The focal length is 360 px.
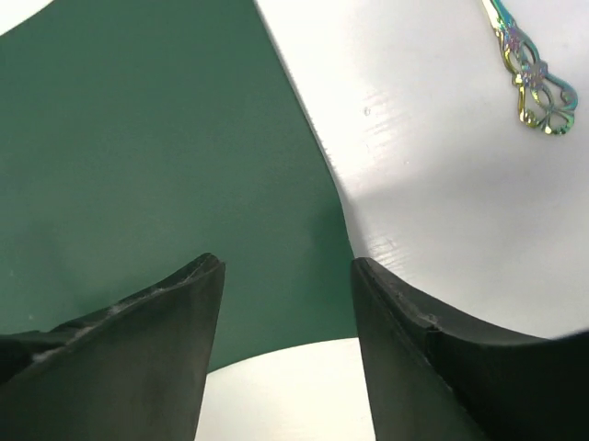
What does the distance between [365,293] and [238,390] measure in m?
0.218

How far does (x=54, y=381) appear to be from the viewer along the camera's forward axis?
0.154 feet

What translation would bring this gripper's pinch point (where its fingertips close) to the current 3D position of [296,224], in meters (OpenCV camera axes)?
(0.003, -0.018, 0.092)

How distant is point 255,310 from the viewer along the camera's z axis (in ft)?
0.864

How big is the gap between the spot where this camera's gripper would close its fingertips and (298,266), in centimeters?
10.0

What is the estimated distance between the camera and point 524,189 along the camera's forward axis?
0.195 m

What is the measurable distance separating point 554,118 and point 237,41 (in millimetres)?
184

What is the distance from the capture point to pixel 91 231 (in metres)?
0.283

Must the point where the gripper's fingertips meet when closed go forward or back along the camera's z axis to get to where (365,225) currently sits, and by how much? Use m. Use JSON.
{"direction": "forward", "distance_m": 0.075}

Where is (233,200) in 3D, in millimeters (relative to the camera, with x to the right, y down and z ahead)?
(-44, -15, 249)

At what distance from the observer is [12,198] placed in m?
0.299

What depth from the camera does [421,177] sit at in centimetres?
20.8

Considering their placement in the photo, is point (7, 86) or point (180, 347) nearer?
point (180, 347)

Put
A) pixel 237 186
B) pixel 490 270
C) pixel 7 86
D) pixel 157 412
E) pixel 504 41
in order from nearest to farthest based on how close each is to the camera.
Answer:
1. pixel 157 412
2. pixel 504 41
3. pixel 490 270
4. pixel 237 186
5. pixel 7 86

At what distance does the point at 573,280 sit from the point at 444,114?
11.8 centimetres

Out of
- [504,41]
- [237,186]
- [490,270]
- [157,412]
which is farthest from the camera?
[237,186]

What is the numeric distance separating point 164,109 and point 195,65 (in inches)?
1.47

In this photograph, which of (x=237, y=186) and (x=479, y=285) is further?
(x=237, y=186)

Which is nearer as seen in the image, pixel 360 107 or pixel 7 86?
pixel 360 107

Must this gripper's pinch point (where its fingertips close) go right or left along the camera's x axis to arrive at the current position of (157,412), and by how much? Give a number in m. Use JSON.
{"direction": "left", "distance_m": 0.027}

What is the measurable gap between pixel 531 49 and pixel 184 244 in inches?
9.43

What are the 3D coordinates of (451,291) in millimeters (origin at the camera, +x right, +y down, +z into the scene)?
(96, 42, 225)

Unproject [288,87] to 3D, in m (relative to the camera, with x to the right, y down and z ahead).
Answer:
(-0.005, -0.085, 0.225)

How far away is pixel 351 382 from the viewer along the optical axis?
26.3cm

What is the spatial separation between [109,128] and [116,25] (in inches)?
2.75

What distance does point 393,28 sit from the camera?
0.196 meters

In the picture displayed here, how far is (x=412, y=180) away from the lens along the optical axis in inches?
8.28
